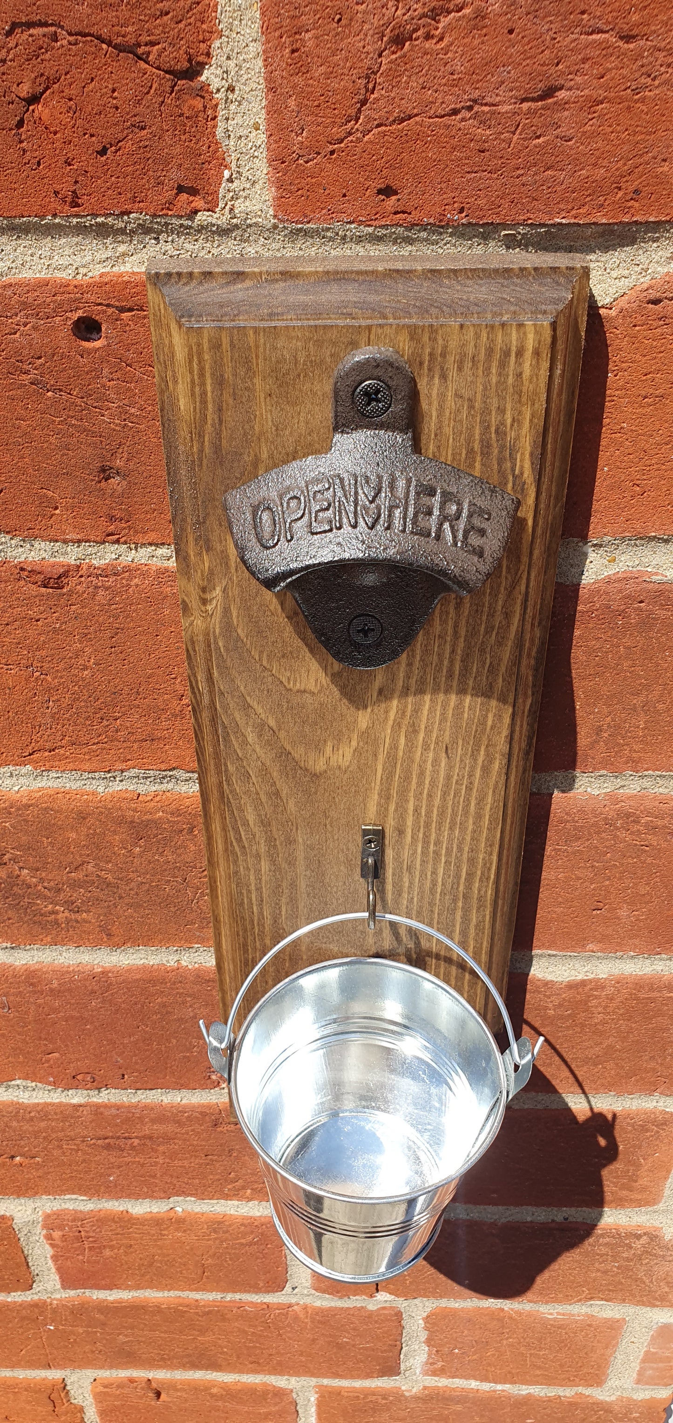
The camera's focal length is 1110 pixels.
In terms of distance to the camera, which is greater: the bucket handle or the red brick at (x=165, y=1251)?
red brick
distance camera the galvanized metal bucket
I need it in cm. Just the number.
38.2
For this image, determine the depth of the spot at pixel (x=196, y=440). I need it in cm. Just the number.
30.5
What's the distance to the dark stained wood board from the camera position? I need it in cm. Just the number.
32.5
